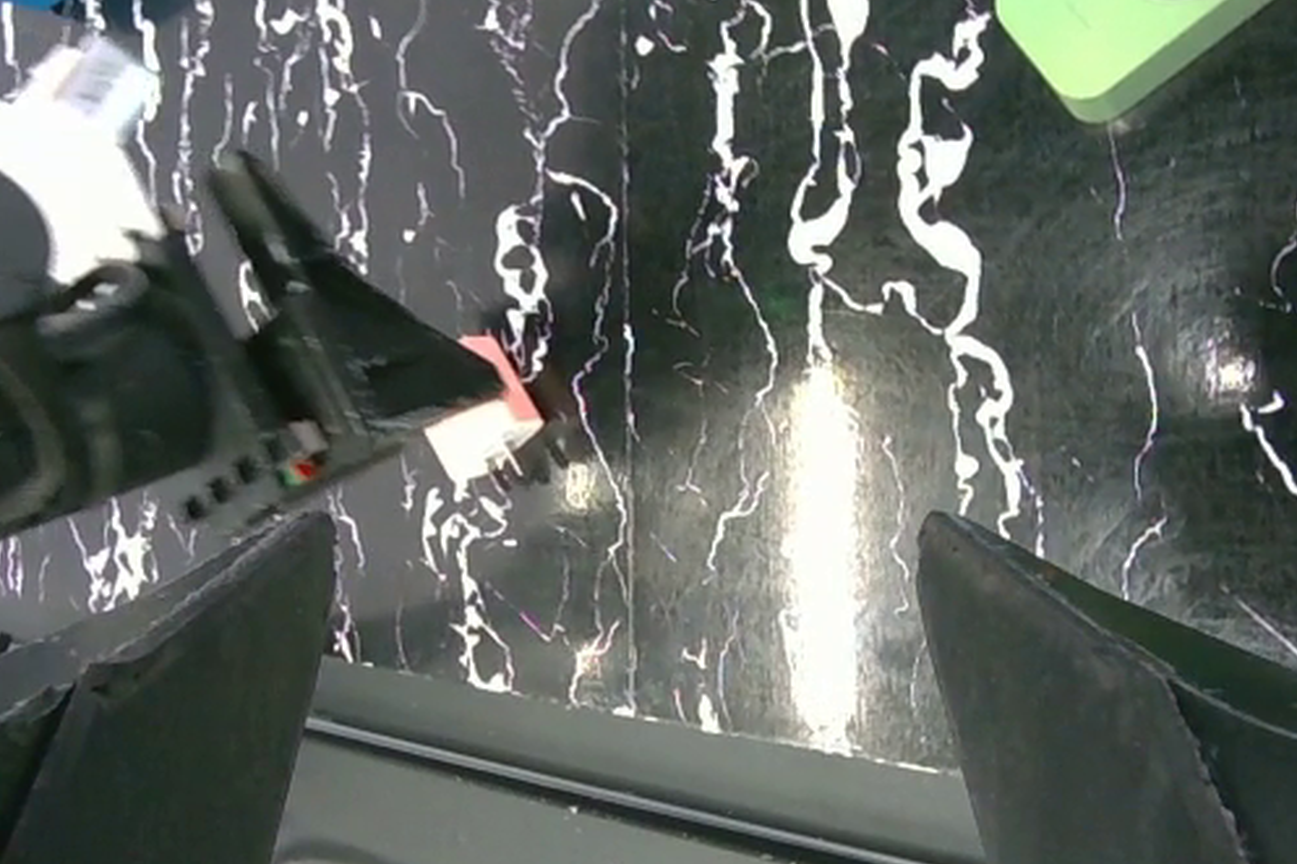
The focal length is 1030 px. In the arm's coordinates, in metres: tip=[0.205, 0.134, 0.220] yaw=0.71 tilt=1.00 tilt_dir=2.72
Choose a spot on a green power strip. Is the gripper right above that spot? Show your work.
Green power strip: pixel (1107, 40)
Going straight down, the gripper lands at: (989, 458)
Offset right in the image ≈ 0.040 m
Offset up in the image ≈ 0.114 m
Image right, in the arm's axes = (cos(yaw), sin(yaw)) = (cos(0.71), sin(0.71)) = (0.758, 0.652)
Image up, in the arm's axes = (-sin(yaw), cos(yaw)) = (-0.652, 0.758)
Move = offset right × image right + offset up × image up = 0.040 × (0.758, 0.652) + 0.114 × (-0.652, 0.758) = (-0.044, 0.112) m
New position = tip + move = (0.205, 0.134) + (-0.044, 0.112) = (0.161, 0.246) m
Length of the move = √((-0.044)² + 0.112²) = 0.120 m
Lined up (within 0.02 m)? 0.120 ≥ 0.02, so no
